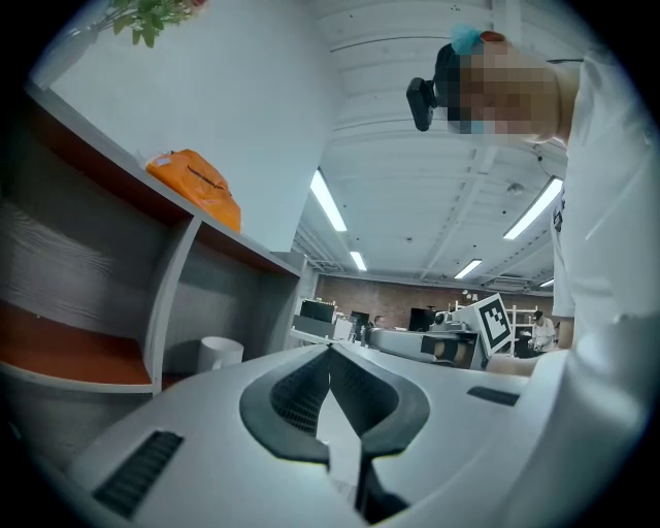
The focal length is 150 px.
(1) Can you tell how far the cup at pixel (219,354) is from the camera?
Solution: ~0.209 m
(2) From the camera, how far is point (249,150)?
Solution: ~0.331 m
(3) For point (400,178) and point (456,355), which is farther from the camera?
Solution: point (400,178)
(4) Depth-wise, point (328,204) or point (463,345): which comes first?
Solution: point (463,345)
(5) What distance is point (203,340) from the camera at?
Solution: ~0.228 m
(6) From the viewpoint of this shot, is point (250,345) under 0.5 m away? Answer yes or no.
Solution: yes
